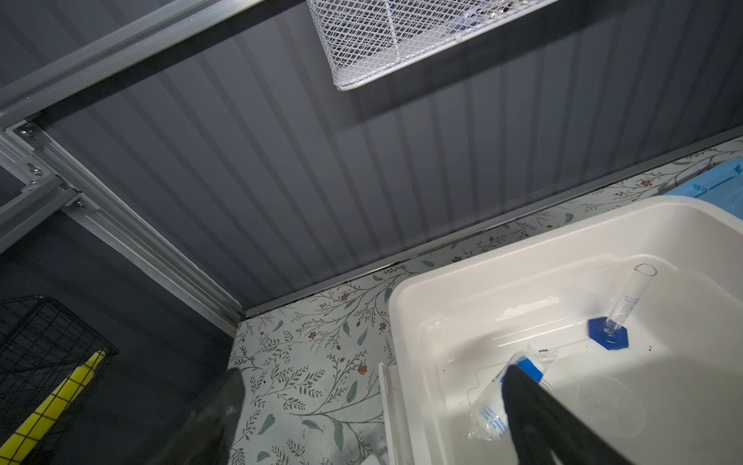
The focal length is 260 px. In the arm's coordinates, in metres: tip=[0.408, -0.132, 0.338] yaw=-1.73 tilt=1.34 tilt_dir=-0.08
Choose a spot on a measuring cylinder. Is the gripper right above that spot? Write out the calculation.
Measuring cylinder: pixel (618, 317)
Where the gripper would land: below the picture
Offset right in the picture ~ 0.228 m
Offset up in the picture ~ 0.135 m
Picture right, in the arm's axes = (cos(yaw), sin(yaw)) = (cos(-1.73), sin(-1.73)) = (-0.159, -0.987)
Picture up, in the arm's axes = (-sin(yaw), cos(yaw)) = (0.987, -0.159)
Move = offset right * picture right + offset up * picture up = 0.228 * (-0.159, -0.987) + 0.135 * (0.987, -0.159) = (0.097, -0.247) m
Target = tip + move = (0.408, -0.132) + (0.097, -0.247) = (0.505, -0.379) m
Length of the move = sqrt(0.097**2 + (-0.247)**2) = 0.265 m
Lined up (within 0.02 m)? 0.265 >= 0.02, so no
